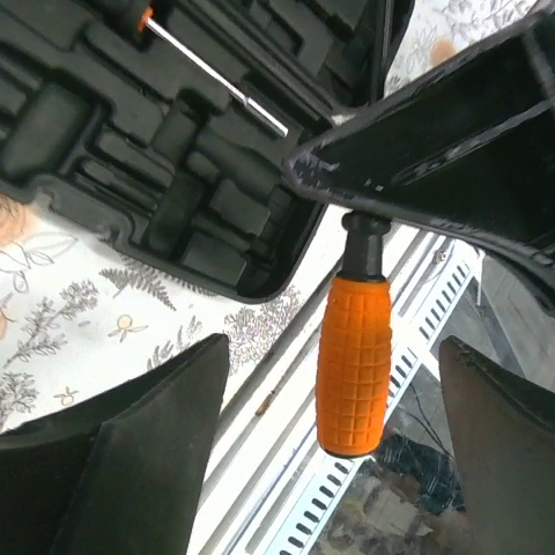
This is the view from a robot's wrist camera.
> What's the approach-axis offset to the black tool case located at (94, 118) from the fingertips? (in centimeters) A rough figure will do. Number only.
14
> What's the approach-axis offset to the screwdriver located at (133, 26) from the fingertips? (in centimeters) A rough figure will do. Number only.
18
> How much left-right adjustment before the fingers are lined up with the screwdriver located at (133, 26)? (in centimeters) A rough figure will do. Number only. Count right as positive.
-11
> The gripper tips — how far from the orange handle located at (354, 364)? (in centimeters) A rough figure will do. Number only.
1
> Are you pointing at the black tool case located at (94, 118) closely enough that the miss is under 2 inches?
Nope.
